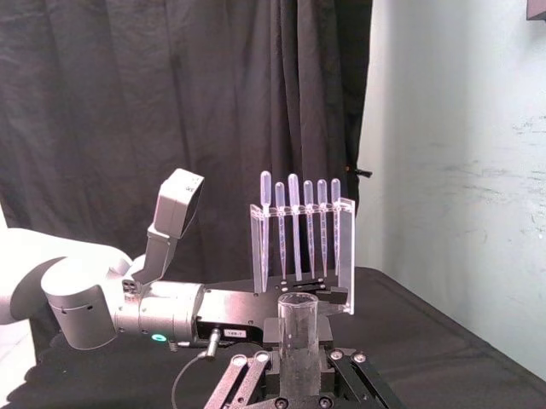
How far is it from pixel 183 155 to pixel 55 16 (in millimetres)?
591

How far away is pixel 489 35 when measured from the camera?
0.735 metres

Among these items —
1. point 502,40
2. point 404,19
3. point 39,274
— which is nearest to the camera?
point 39,274

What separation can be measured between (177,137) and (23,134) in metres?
0.524

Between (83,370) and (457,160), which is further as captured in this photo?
(457,160)

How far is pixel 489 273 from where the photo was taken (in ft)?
2.609

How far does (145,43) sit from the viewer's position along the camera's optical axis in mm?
1094

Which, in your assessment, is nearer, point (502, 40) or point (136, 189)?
point (502, 40)

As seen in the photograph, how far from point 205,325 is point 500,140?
2.446 feet

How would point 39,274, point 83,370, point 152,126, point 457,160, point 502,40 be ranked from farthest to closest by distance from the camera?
point 152,126, point 457,160, point 502,40, point 83,370, point 39,274

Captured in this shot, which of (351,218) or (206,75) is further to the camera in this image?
(206,75)

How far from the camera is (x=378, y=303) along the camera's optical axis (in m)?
0.602

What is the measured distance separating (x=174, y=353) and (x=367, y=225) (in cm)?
108.1

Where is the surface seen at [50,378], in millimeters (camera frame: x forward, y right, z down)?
(437, -296, 222)

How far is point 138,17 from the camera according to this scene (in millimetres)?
1079

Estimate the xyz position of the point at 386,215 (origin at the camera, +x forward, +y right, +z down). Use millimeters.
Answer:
(1253, 409, 20)

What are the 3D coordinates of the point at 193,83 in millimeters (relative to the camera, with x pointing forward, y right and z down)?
(1122, -279, -426)

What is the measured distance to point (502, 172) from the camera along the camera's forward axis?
735mm

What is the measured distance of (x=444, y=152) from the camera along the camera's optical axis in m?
0.910

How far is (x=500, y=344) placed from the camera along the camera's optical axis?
78.4 cm

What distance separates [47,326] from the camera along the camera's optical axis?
39.64 inches

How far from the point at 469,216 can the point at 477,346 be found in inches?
18.58

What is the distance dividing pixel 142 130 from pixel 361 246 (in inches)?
39.38
